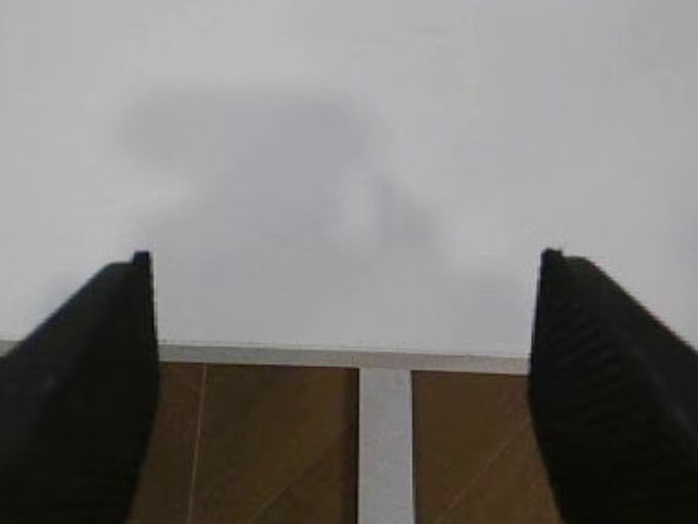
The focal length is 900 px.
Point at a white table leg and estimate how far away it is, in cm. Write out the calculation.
Location: (385, 488)
Edges: (358, 485), (414, 485)
Apparent span = 414 - 358 = 56 px
True span: about 6.9 cm
Depth = focal length * true span / apparent span = 900 * 6.9 / 56 = 110.9 cm
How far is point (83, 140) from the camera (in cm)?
35.6
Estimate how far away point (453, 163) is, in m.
0.37
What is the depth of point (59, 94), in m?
0.37
